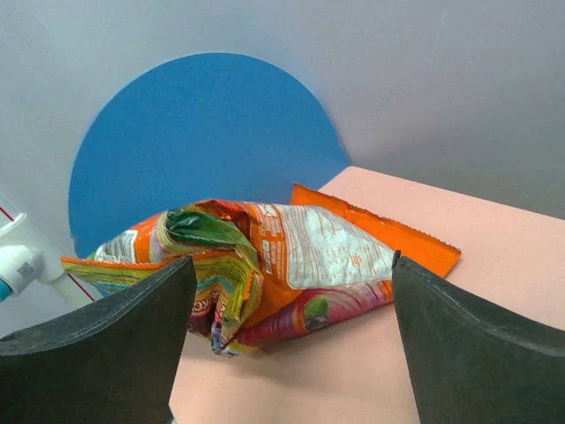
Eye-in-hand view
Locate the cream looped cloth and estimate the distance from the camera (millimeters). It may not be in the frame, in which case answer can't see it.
can't see it

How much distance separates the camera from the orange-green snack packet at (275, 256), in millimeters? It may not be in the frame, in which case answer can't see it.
Around 167 millimetres.

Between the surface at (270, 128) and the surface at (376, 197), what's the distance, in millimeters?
Estimated: 90 millimetres.

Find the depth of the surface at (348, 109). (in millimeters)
It's 288 millimetres away.

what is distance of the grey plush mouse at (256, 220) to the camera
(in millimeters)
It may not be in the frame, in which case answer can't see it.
can't see it

